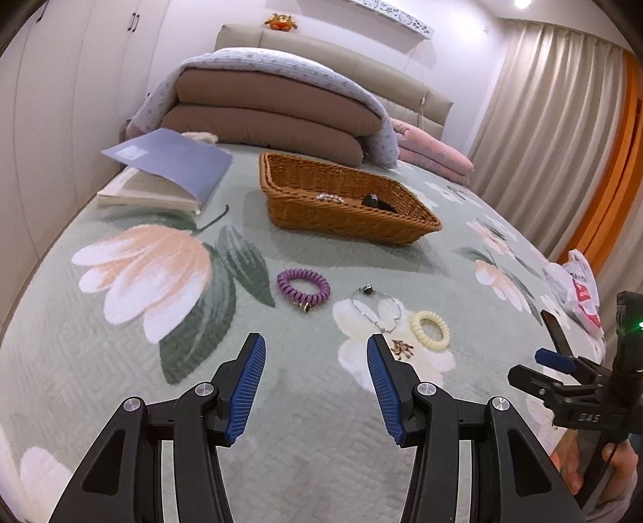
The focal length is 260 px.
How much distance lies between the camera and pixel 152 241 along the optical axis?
0.830 feet

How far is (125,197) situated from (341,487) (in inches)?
16.64

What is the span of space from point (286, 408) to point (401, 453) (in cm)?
9.8

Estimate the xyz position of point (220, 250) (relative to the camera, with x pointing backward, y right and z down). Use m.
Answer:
(-0.278, -0.115, -0.014)

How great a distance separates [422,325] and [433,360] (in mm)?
51

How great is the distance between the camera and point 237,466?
0.118m

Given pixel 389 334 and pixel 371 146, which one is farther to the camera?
pixel 371 146

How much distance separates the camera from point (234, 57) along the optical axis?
1.643 feet

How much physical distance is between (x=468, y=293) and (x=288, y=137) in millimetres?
609

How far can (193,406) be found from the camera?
2.47 inches

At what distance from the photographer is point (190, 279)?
23.1 centimetres

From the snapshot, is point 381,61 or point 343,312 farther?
point 381,61

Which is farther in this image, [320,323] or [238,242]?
[238,242]

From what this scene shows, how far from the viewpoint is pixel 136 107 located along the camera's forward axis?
1.231m

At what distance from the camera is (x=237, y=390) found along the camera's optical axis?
74 millimetres

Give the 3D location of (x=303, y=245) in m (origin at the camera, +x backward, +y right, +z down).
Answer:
(-0.335, -0.024, -0.020)

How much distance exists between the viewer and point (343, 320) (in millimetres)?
251

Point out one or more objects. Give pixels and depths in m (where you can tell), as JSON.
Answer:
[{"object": "basket", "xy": [349, 204]}, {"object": "bedspread", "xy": [115, 363], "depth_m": 0.137}]
